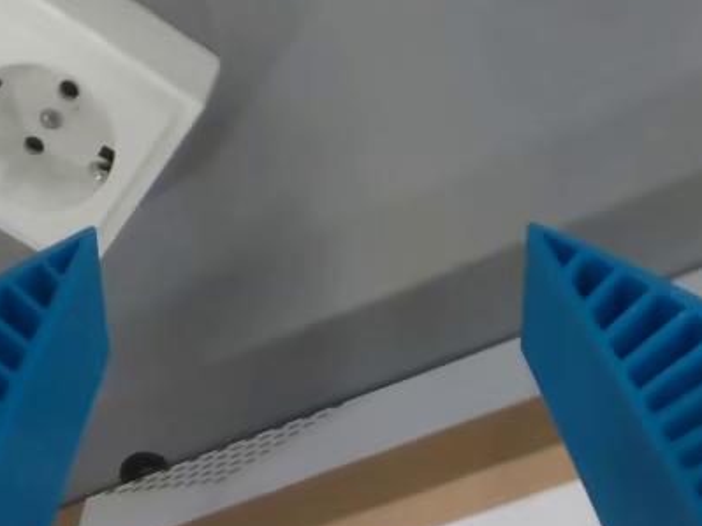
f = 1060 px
Input: How far does the camera sit from the point at (412, 46)?
[A] 12.2 inches
[B] 7.4 inches
Output: A
Input: how far apart the point at (234, 101) and the point at (454, 134)
[A] 6.0 inches
[B] 4.0 inches
[C] 2.6 inches
[D] 9.0 inches
Output: C
Input: Is the point at (48, 58) nearer to the camera than the point at (504, 403), or the other way round?
[A] the point at (504, 403)
[B] the point at (48, 58)
Output: B
Input: Of the two, the point at (67, 57) and the point at (234, 101), which is closest to the camera?
[A] the point at (67, 57)
[B] the point at (234, 101)
Output: A
Input: What is the depth value of the point at (454, 134)?
[A] 27.7 inches
[B] 12.7 inches
Output: B
Input: How far back from the lens is the point at (125, 199)?
[A] 17.2 inches
[B] 6.9 inches
[C] 10.9 inches
Output: C
Input: what's the real distance the point at (412, 46) to the point at (48, 58)
[A] 2.9 inches
[B] 4.2 inches
[C] 6.1 inches
Output: B
